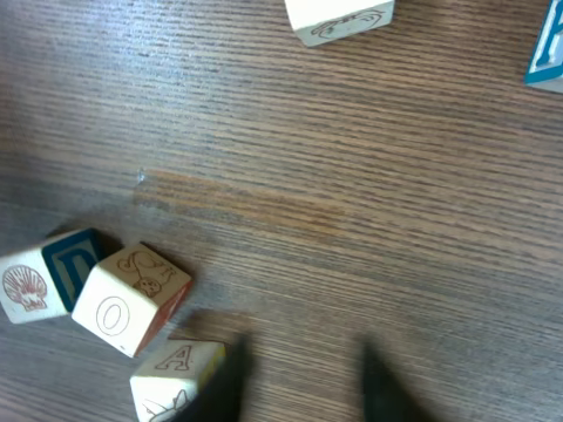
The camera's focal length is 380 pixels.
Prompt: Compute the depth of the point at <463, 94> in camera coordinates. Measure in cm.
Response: 13.0 centimeters

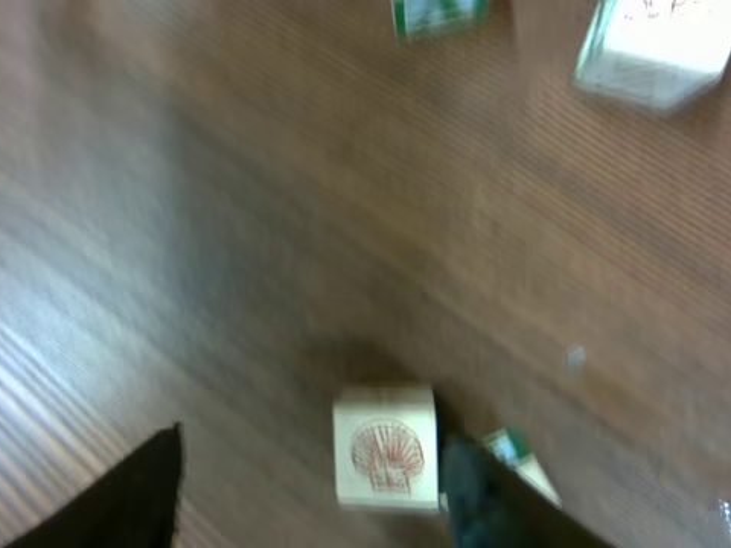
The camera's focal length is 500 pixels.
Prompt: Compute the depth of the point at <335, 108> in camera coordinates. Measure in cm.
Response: 17.7 centimeters

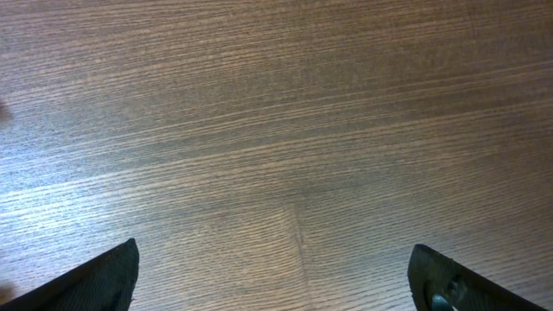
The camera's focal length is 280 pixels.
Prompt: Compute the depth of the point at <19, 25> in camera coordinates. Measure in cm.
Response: 18.9 centimeters

